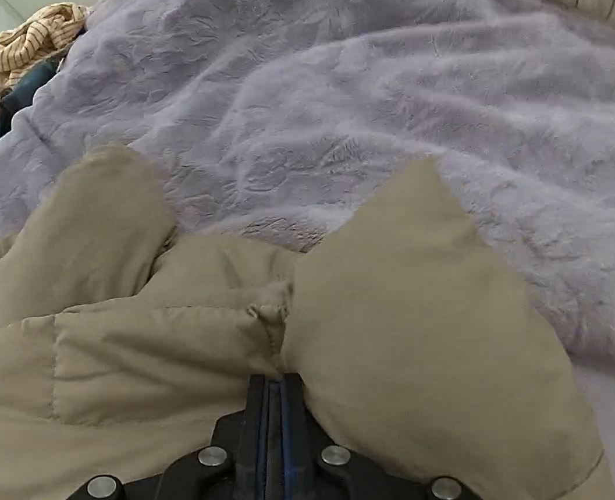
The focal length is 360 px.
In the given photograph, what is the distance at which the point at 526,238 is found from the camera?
149 mm

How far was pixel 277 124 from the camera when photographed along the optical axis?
26.3 centimetres

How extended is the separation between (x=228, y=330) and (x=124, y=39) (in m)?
0.41

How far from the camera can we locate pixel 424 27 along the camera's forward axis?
275 mm

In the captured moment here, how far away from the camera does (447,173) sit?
18.9 cm

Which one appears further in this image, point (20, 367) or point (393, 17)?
point (393, 17)

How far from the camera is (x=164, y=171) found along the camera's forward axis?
27.2 cm

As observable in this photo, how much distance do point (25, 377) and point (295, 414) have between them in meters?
0.13

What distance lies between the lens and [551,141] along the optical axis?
0.581 ft

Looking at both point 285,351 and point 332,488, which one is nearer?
point 332,488

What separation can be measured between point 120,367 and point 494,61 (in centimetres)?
31.8

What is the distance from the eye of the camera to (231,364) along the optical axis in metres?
0.12

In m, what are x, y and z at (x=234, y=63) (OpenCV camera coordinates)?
(-0.072, -0.199, 0.334)

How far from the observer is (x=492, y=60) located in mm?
230

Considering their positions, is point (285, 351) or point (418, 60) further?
point (418, 60)

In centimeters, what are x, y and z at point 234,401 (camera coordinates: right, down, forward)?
(-2.7, 5.5, 12.0)

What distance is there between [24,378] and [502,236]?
236 millimetres
